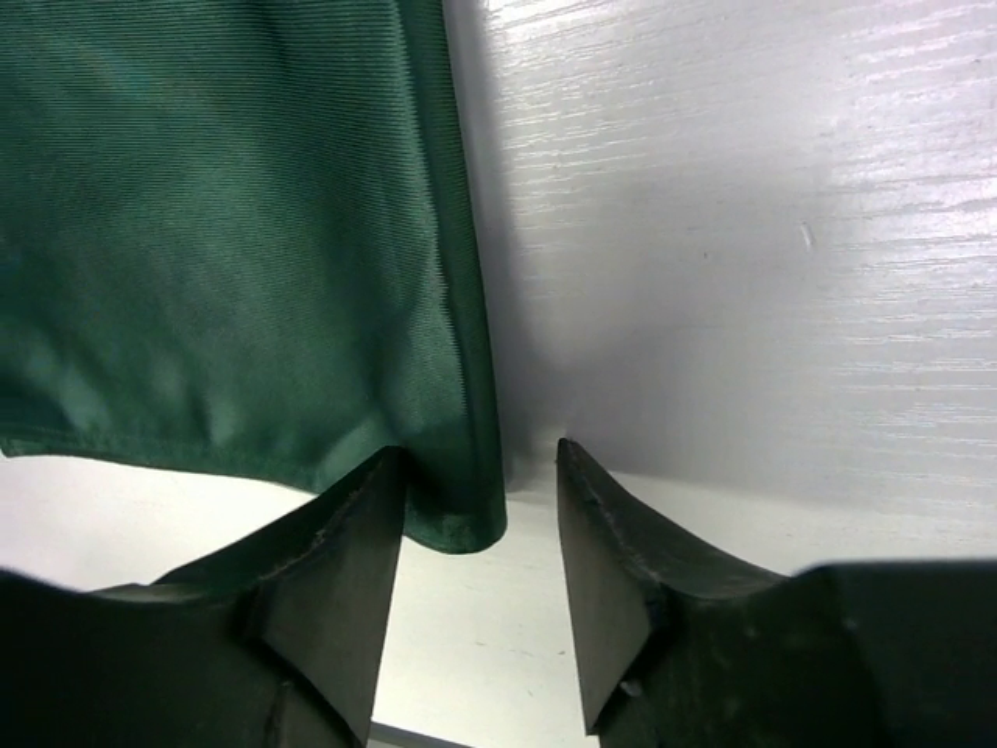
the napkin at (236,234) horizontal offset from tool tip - 5.8cm to the left
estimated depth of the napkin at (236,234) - 14.5cm
